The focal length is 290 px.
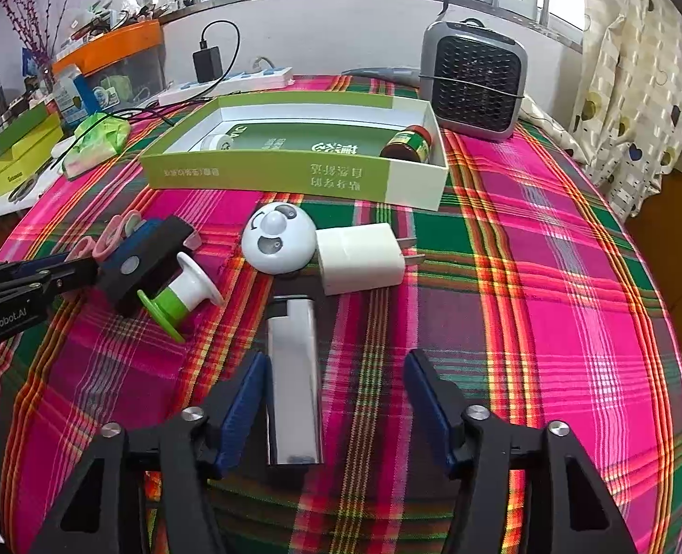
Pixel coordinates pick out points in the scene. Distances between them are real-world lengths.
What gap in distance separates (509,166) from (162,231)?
302 mm

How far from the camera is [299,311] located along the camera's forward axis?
0.404 ft

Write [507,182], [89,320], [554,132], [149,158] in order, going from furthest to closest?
[554,132]
[507,182]
[149,158]
[89,320]

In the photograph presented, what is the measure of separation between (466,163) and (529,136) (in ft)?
0.663

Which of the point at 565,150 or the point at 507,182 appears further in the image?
the point at 565,150

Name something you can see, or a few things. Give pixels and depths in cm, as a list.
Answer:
- small jar [407,145]: 18.6 cm
- black remote [142,262]: 13.3 cm
- silver lighter [294,381]: 10.5 cm
- green-and-white spool [176,298]: 11.7 cm
- white charger [360,258]: 13.6 cm
- white dome [277,238]: 14.7 cm

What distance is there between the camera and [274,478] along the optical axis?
91 mm

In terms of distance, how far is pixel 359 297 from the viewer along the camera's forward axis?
14.5cm

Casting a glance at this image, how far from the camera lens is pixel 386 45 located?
1.615 ft

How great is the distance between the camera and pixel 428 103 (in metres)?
0.248

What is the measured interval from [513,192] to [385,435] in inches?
8.56

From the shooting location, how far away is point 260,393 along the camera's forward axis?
10.2 cm

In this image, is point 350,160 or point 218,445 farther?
point 350,160

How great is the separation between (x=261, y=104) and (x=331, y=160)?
179 millimetres

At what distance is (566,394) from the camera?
107mm

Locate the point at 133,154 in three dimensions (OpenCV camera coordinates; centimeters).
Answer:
(-25.3, -15.2, 27.1)

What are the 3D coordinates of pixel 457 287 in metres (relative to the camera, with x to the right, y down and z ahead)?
(0.063, 0.005, 0.150)

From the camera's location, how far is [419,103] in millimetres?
253
